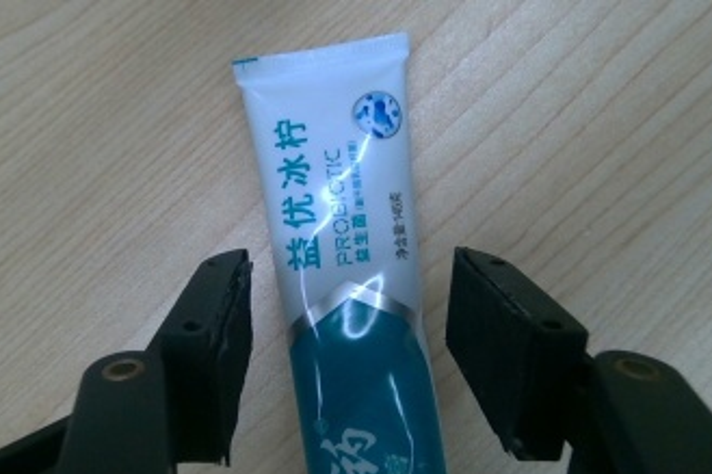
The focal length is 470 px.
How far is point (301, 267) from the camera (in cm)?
11.4
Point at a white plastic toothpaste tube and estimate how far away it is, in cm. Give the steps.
Pixel: (323, 94)
Edges: (280, 288), (418, 276)
Size in the image = √((418 - 280)² + (288 - 276)²) = 139 px
Physical size ≈ 3.4 cm
Distance = focal length · physical size / size in the image = 470 · 3.4 / 139 = 11.5 cm
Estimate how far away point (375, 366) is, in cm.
11.0
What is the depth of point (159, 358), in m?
0.071
